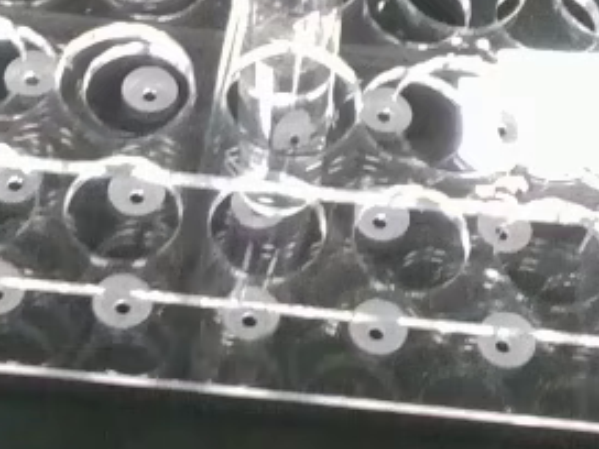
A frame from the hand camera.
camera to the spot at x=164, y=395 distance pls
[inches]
10 in
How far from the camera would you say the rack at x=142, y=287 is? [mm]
216 mm
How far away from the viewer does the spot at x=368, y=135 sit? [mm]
208 mm
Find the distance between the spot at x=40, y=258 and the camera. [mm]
217 mm
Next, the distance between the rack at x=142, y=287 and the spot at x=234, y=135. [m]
0.03 m
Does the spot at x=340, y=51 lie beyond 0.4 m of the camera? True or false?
False
